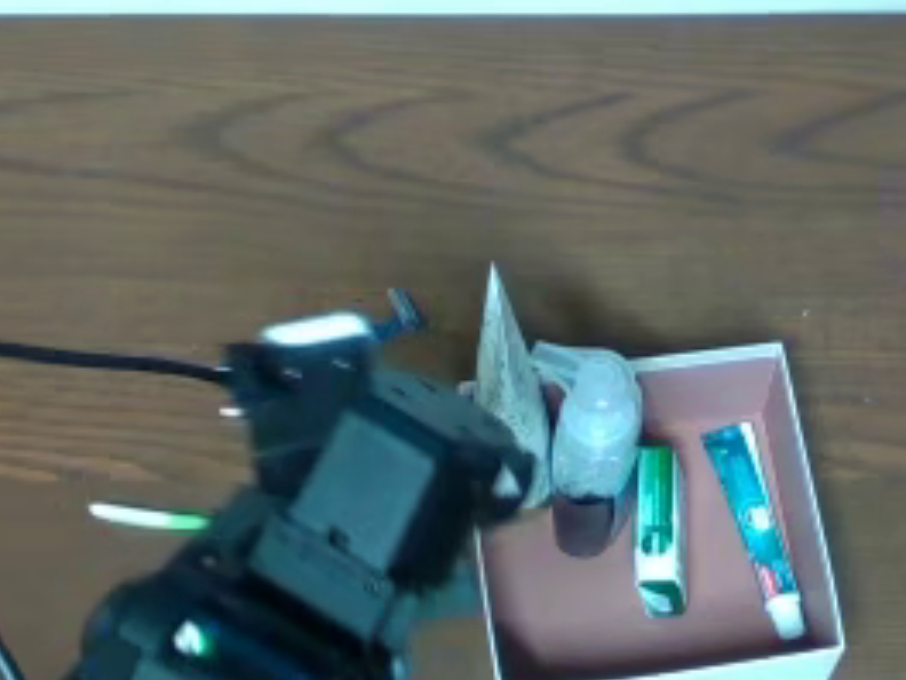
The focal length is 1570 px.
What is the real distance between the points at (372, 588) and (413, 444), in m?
0.050
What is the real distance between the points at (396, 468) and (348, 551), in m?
0.033
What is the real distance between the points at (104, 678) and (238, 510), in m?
0.173
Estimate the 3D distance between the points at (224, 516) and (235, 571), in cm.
2.4
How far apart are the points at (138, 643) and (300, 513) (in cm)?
7.1
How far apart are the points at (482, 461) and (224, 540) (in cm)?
16.2
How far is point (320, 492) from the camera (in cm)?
50.9
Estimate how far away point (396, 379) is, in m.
0.537
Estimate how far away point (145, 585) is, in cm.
50.0
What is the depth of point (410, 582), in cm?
53.2
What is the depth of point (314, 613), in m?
0.518
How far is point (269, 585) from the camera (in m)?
0.522
